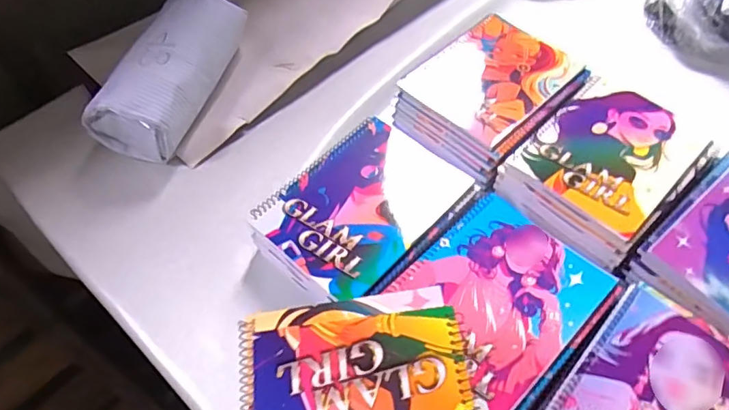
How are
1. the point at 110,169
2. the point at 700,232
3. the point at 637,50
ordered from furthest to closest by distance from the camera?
the point at 637,50 → the point at 110,169 → the point at 700,232

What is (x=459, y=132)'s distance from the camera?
59.5cm

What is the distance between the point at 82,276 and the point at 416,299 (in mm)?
381

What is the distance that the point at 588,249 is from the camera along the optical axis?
0.528 m

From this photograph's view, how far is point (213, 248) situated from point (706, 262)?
504 millimetres

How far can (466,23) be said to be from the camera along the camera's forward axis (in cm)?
74.2

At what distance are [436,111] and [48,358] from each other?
30.99 inches

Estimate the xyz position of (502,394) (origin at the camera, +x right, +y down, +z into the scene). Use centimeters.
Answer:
(11.3, 15.6, 41.9)

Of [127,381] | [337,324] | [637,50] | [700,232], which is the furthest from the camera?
[127,381]

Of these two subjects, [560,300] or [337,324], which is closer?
[337,324]

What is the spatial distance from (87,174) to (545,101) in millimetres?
566

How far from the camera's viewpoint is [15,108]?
2.413 feet

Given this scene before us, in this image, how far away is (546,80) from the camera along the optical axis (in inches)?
24.62

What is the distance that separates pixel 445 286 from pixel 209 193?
30.9cm

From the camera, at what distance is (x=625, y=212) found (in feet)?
1.705

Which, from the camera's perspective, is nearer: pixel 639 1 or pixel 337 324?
pixel 337 324

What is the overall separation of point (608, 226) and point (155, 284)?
0.475 m

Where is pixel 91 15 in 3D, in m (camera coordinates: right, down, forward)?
(-0.412, -0.286, 0.765)

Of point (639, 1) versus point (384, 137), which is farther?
point (639, 1)

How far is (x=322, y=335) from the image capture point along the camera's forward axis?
0.361 metres

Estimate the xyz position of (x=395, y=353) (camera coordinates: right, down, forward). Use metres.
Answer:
(0.022, 0.102, 0.350)

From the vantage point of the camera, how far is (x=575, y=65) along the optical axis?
0.641 m

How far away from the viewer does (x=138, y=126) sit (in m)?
0.590
